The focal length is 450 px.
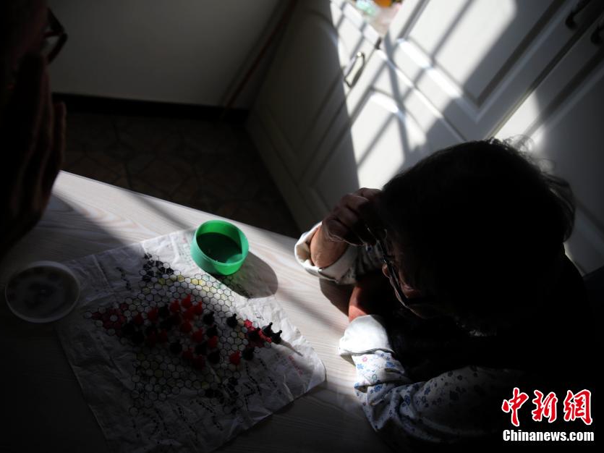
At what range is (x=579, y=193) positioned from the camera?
1.39m

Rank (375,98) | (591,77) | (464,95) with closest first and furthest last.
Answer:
(591,77) < (464,95) < (375,98)

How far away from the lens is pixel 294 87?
7.99ft

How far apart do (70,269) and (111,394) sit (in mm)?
265

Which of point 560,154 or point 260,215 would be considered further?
point 260,215

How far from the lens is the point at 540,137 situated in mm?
1464

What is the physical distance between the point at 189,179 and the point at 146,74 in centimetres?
61

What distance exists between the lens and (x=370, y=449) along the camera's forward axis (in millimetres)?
881

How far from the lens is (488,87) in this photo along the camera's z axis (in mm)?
1567

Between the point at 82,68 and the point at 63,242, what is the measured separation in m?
1.65

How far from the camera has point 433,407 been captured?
2.85 feet

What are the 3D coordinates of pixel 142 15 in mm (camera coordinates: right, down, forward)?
(-774, -1021, 2138)

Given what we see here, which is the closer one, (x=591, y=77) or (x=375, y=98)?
(x=591, y=77)

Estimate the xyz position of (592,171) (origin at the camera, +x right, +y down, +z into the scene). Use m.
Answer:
(0.85, -0.16, 1.34)

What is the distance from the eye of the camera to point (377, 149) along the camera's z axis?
1.98 m

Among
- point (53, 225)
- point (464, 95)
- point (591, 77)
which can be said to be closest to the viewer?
point (53, 225)

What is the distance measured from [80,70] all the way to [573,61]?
2099 mm

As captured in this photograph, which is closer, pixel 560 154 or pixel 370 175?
pixel 560 154

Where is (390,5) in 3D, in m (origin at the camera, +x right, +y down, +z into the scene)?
(0.42, -1.05, 2.14)

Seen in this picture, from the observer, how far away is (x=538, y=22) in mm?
1406

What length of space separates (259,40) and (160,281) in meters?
2.01

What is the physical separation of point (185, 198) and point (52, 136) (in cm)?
185

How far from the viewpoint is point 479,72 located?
158 centimetres
